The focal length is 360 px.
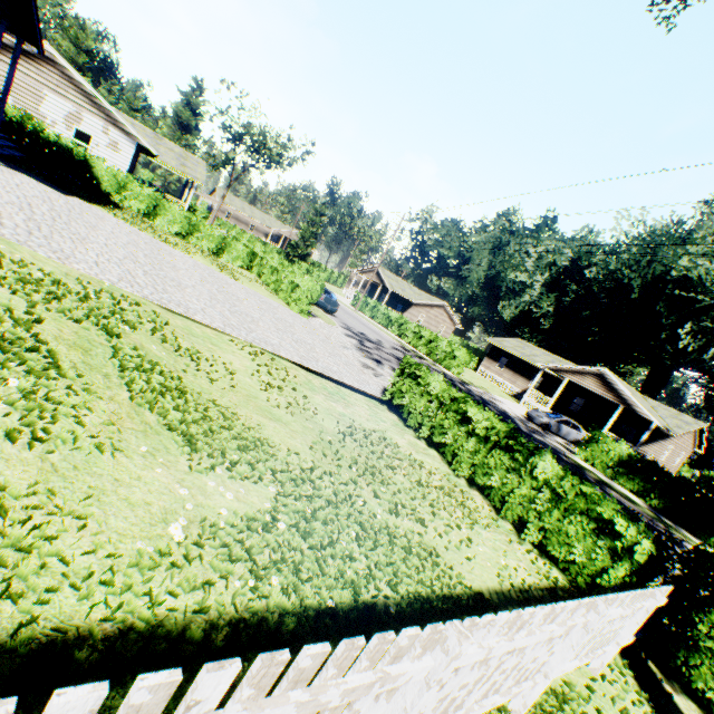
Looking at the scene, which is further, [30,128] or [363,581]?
[30,128]

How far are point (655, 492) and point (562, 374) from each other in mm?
16609

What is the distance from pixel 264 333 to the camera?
11.5 meters

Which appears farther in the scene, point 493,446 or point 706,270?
point 706,270

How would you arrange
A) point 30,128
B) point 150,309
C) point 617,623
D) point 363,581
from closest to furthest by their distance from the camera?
1. point 363,581
2. point 617,623
3. point 150,309
4. point 30,128

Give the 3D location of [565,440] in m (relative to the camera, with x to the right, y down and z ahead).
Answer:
(16.41, 6.56, 28.16)

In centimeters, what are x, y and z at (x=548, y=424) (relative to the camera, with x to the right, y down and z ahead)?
(1441, 508, 2689)

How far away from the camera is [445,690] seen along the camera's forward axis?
2320mm

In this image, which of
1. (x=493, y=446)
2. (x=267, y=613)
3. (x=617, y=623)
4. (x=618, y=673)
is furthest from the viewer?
(x=493, y=446)

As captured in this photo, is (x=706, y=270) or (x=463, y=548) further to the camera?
(x=706, y=270)

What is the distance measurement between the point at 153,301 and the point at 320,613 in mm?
7327

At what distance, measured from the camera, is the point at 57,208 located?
35.4 ft

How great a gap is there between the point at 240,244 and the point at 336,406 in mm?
22371

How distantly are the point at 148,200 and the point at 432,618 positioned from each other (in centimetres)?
2674

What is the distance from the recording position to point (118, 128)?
22.7 m

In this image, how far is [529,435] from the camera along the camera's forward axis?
69.8 ft

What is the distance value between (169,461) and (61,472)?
99 centimetres

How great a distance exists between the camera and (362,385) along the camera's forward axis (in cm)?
1266

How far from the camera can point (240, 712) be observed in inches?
48.7

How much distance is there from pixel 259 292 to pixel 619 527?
17.6 meters

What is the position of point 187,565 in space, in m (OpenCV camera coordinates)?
(-1.36, 1.67, 2.86)

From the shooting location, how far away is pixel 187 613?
253 cm

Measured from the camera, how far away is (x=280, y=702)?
133cm
